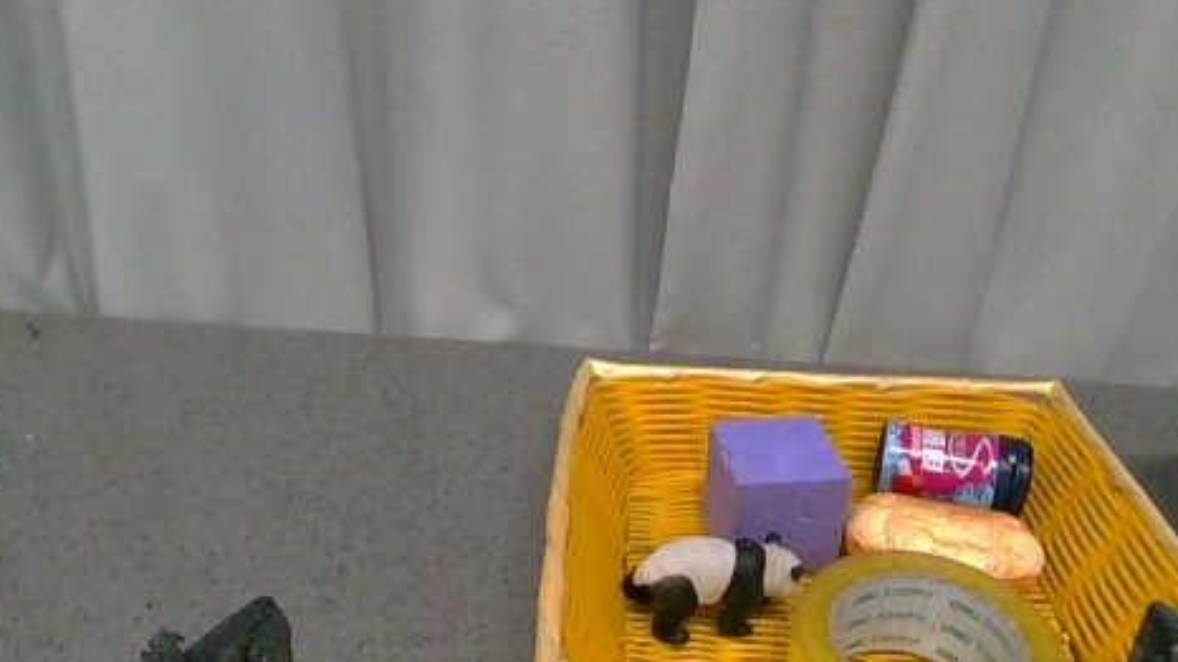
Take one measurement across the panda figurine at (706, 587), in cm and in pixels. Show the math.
Real size ≈ 8.2 cm
Endpoints: (631, 596), (799, 576)
Size in pixels = √((799 - 631)² + (596 - 576)²) = 169 px
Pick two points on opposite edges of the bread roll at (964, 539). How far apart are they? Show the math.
Real size ≈ 9.6 cm
Endpoints: (848, 516), (1043, 555)
Size in pixels = √((1043 - 848)² + (555 - 516)²) = 199 px
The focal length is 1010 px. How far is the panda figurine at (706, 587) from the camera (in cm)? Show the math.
Distance from the camera = focal length · real size / size in pixels = 1010 · 8.2 / 169 = 49.0 cm
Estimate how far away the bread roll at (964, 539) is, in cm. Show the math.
Distance from the camera = focal length · real size / size in pixels = 1010 · 9.6 / 199 = 48.7 cm
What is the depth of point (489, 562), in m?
0.530
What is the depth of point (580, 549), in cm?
46.5
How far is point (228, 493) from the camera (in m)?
0.572
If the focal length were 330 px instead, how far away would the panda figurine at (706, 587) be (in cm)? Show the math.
Distance from the camera = focal length · real size / size in pixels = 330 · 8.2 / 169 = 16.0 cm
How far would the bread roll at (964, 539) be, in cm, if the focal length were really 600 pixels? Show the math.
Distance from the camera = focal length · real size / size in pixels = 600 · 9.6 / 199 = 28.9 cm
